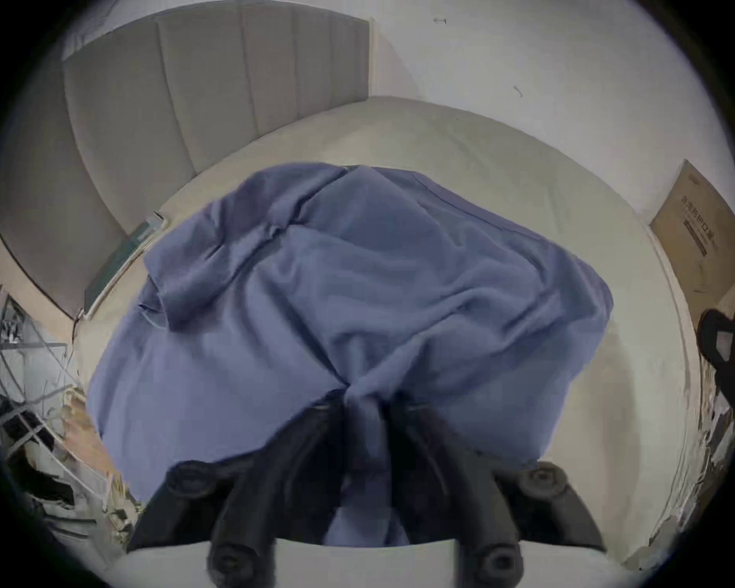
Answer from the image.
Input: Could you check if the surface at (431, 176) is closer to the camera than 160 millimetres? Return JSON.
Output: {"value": false}
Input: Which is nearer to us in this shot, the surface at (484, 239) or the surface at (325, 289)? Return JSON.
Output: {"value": "surface at (325, 289)"}
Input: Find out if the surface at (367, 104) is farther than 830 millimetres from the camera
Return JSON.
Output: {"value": false}
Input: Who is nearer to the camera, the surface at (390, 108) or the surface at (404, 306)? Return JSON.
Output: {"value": "surface at (404, 306)"}
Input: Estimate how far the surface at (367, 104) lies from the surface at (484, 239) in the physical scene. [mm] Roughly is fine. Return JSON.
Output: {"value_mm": 649}
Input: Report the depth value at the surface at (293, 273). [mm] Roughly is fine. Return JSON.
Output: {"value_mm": 174}
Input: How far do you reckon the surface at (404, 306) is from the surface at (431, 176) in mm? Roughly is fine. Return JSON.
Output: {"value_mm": 177}
